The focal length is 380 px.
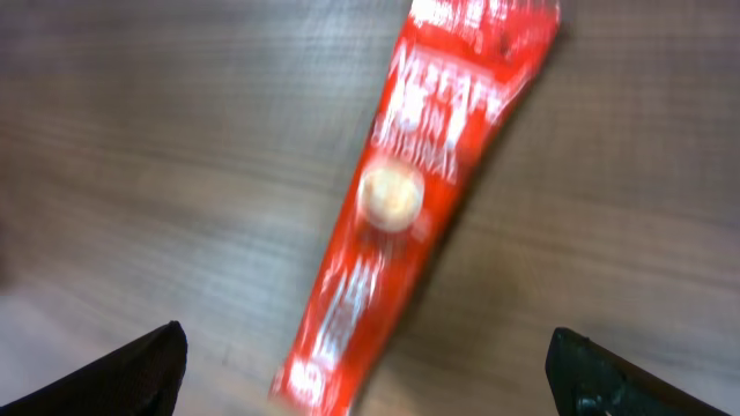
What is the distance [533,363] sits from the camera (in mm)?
117

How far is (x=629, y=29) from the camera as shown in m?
0.083

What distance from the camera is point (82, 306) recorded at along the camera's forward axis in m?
0.206

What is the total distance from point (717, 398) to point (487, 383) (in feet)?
0.198

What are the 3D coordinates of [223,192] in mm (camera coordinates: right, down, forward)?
(-54, -5, 143)

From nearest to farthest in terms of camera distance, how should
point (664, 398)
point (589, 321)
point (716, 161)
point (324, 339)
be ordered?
point (664, 398) < point (716, 161) < point (589, 321) < point (324, 339)

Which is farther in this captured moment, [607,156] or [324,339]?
[324,339]

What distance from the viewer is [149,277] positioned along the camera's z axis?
176 mm

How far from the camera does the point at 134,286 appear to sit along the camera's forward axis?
183 millimetres

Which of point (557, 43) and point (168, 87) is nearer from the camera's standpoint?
point (557, 43)

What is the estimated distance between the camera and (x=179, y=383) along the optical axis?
0.306 feet

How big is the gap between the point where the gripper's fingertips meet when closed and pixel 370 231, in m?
0.032

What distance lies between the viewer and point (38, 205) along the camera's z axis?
190mm

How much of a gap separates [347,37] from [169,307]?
14.9 cm

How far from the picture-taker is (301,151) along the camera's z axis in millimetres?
125

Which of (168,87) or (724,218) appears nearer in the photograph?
(724,218)

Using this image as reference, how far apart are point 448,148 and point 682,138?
0.053m

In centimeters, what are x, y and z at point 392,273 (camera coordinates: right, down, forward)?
(0.8, 2.0, 11.5)

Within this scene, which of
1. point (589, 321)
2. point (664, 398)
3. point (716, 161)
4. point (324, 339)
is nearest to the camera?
point (664, 398)

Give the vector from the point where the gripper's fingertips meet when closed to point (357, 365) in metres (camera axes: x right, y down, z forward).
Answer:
(-0.003, 0.021, 0.037)

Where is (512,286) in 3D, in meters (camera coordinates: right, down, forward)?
(0.044, 0.024, 0.112)

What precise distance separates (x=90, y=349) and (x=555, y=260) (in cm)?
25.2

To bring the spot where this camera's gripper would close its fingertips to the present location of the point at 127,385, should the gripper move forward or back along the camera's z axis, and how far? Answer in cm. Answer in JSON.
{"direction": "back", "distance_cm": 2.2}

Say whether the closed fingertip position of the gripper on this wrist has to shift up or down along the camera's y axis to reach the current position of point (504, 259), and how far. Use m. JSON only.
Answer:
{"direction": "up", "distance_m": 0.019}

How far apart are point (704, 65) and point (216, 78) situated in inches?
5.27

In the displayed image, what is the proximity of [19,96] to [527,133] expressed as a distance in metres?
0.215

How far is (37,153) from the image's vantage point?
6.98 inches
